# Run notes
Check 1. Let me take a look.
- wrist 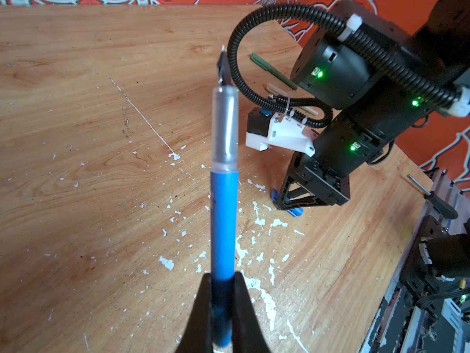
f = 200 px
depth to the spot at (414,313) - 13.5 inches
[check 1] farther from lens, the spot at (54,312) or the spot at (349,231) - the spot at (349,231)
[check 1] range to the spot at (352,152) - 8.8 inches
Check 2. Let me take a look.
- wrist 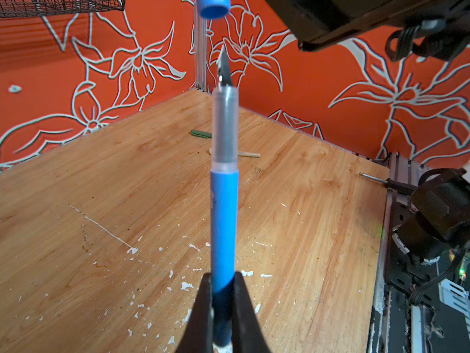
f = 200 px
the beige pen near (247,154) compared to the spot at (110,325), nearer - the spot at (110,325)
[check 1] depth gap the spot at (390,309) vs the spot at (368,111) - 5.1 inches
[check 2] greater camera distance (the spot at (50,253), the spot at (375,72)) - the spot at (375,72)
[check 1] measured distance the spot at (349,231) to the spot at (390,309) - 4.5 inches
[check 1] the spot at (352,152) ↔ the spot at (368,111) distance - 1.7 inches
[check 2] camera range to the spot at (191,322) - 2.6 inches
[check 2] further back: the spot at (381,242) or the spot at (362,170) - the spot at (362,170)
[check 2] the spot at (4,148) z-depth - 16.3 inches
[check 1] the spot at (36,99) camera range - 10.1 inches
